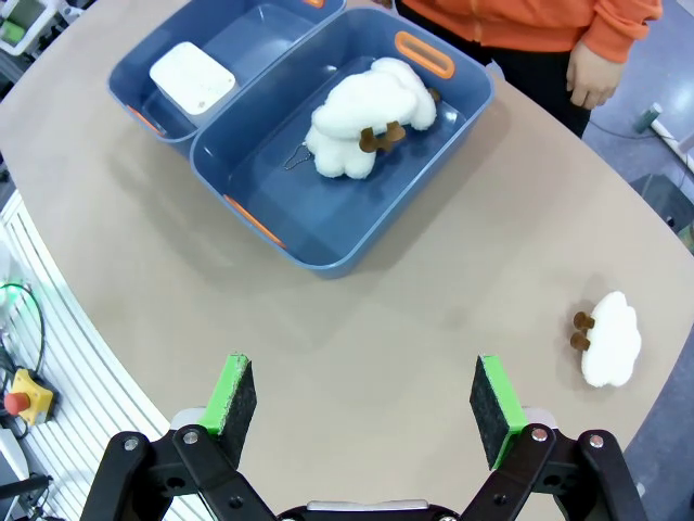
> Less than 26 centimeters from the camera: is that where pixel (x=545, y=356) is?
Nope
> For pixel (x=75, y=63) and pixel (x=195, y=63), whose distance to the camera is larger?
Pixel (x=75, y=63)
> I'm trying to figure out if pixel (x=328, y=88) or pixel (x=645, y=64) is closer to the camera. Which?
Pixel (x=328, y=88)
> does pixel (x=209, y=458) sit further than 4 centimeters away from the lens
Yep
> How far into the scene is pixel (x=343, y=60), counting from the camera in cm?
~45.1 centimeters
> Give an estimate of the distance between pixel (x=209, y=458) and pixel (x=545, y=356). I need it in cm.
~39.6 centimeters
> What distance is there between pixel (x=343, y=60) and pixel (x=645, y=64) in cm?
~200.6 centimeters
